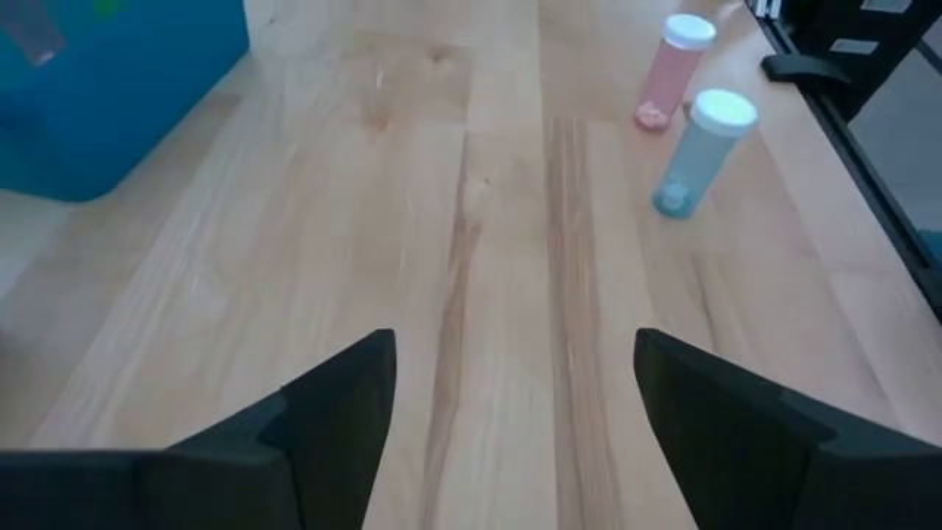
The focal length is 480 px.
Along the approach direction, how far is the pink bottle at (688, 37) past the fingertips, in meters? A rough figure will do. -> 0.18 meters
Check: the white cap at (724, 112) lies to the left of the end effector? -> no
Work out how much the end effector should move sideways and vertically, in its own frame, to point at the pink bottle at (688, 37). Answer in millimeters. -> 101 millimeters right; 85 millimeters up
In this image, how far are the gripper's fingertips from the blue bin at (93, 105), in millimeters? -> 231 millimeters
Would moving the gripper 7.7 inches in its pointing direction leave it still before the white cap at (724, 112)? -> no
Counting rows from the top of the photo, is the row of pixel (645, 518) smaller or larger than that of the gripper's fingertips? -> larger
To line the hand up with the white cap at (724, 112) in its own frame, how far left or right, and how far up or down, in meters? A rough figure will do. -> 0.10 meters right; 0.05 meters up
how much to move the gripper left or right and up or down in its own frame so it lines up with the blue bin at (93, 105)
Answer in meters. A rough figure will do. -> 0.18 meters left; 0.05 meters up
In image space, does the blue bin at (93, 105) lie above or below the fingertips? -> above
